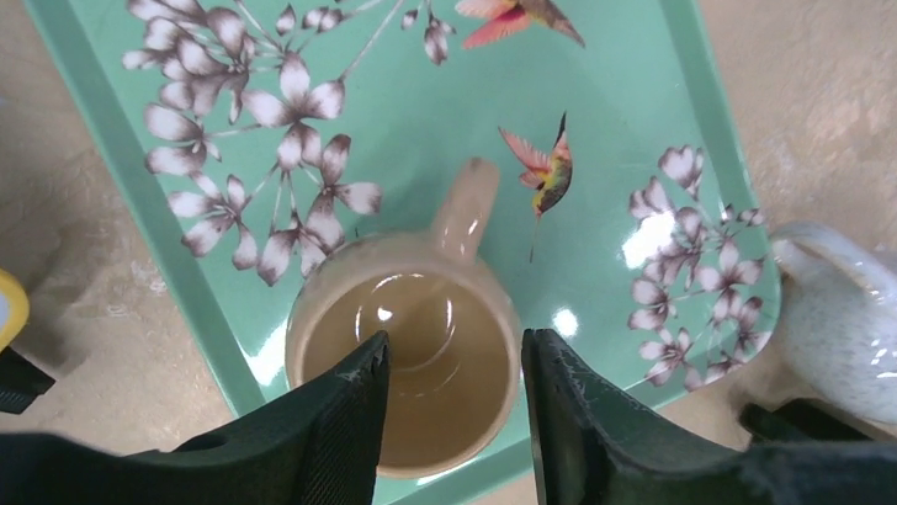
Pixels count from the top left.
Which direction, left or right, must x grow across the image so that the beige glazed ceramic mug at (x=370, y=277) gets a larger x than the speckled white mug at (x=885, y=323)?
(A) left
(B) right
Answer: A
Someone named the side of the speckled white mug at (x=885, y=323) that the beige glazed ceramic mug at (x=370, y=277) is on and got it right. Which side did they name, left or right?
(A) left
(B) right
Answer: A
